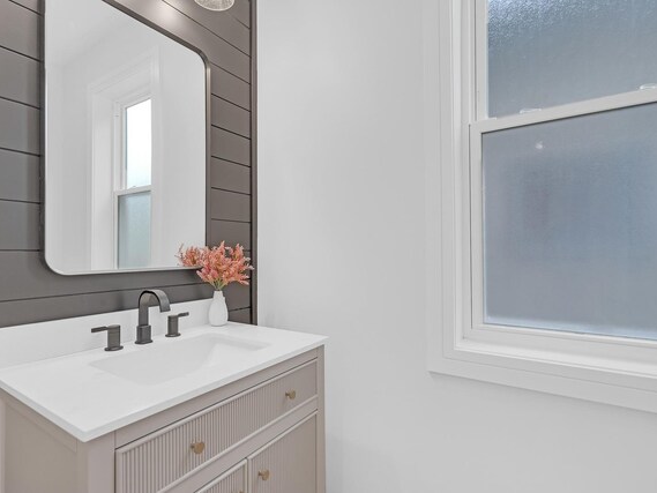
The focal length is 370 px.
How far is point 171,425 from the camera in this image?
753 mm

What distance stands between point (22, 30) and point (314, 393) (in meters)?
1.33

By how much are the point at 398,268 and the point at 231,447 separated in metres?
0.81

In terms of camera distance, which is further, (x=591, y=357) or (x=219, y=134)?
(x=219, y=134)

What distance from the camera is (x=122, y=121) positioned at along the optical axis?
1199 mm

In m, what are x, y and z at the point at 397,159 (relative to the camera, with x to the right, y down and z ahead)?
(0.25, -0.32, 1.39)

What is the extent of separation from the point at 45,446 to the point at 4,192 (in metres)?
0.63

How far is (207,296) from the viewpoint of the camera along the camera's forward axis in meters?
1.47

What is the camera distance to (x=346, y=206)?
4.89 feet

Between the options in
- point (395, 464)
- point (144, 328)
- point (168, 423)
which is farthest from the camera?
point (395, 464)

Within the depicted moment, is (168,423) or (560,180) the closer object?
(168,423)

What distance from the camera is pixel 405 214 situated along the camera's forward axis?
1376 mm

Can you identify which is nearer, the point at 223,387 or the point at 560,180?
the point at 223,387

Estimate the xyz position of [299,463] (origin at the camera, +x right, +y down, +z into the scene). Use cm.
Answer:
(-9, 66, 113)

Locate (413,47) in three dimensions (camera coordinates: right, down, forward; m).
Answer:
(0.30, -0.71, 1.35)

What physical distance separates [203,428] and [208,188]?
93 cm

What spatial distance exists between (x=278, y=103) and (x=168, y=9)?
0.54m

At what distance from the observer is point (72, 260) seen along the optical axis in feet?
3.40

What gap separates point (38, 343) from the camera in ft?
3.14

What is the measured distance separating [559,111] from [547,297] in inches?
23.3

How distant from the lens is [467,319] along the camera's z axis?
1.33m

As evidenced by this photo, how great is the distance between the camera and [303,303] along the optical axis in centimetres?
161

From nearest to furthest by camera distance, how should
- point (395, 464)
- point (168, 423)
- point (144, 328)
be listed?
point (168, 423) → point (144, 328) → point (395, 464)
